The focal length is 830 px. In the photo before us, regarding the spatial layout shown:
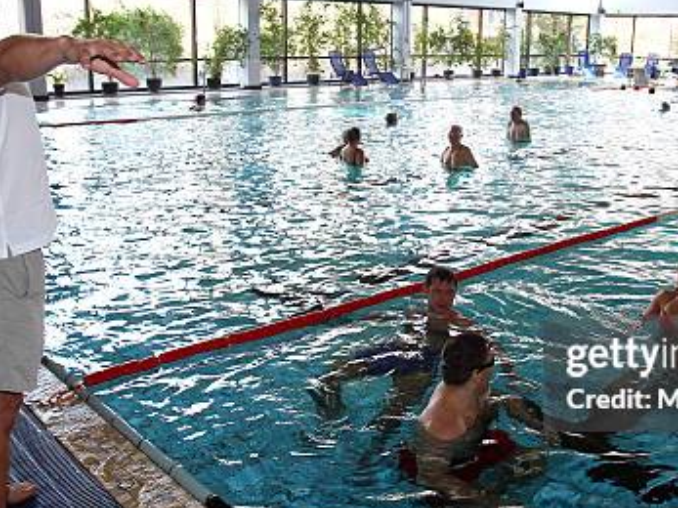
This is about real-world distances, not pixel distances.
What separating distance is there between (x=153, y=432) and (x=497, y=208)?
6068mm

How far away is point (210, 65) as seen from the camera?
2458cm

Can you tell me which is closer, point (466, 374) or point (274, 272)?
point (466, 374)

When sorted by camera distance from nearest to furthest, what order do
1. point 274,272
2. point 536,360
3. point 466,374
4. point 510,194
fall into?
1. point 466,374
2. point 536,360
3. point 274,272
4. point 510,194

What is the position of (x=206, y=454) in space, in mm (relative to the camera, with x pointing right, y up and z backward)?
(-628, -960, -4074)

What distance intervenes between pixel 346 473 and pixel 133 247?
447 centimetres

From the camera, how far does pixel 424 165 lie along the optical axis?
1214cm

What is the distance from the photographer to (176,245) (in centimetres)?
776

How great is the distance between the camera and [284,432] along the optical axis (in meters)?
4.25

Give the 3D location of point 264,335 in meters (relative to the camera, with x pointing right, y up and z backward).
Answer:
(-0.47, -0.53, -5.47)

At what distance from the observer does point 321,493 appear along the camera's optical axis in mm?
3673

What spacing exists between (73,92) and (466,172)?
46.3 ft

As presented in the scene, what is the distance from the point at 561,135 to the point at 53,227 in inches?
563

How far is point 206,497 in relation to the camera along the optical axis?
324 cm

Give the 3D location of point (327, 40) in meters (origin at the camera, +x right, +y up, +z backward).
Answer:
(-0.36, 7.05, -27.38)

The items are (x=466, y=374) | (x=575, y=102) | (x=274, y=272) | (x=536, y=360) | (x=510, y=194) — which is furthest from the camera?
(x=575, y=102)

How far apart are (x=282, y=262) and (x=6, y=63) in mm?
5196

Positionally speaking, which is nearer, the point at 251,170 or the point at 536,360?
the point at 536,360

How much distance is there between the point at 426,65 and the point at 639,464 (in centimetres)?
2818

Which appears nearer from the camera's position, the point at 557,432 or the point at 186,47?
the point at 557,432

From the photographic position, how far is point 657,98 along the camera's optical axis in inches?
929

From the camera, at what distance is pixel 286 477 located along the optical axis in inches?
150

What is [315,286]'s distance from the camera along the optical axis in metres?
6.56
